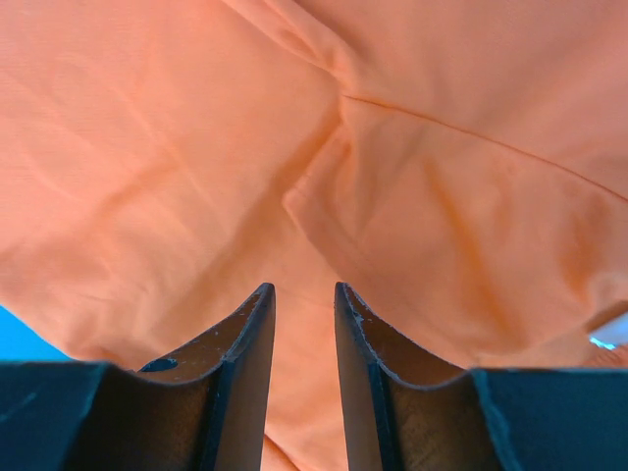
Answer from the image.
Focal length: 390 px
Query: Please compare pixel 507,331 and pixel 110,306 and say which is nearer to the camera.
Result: Pixel 507,331.
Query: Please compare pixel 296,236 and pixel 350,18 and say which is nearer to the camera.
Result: Pixel 350,18.
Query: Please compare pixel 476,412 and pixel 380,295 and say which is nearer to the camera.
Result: Pixel 476,412.
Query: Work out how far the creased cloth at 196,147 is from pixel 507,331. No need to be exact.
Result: 7in.
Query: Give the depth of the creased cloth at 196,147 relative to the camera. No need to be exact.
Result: 7in.
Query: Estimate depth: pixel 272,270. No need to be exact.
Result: 8in.
